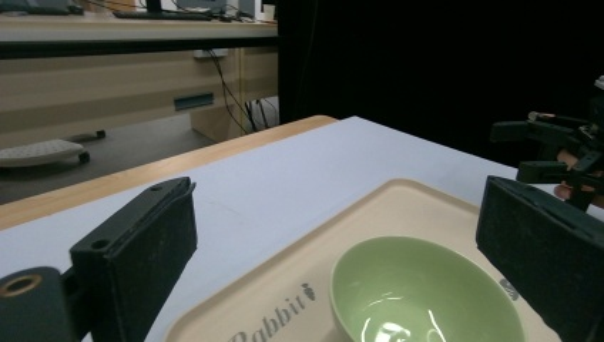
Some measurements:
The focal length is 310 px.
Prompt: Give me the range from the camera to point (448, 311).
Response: It's roughly 9.2in from the lens.

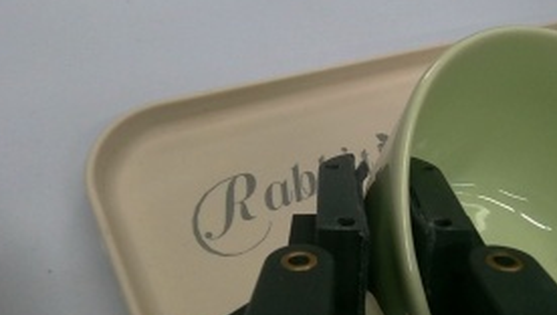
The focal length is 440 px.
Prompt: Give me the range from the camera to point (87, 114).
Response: It's roughly 7.4in from the lens.

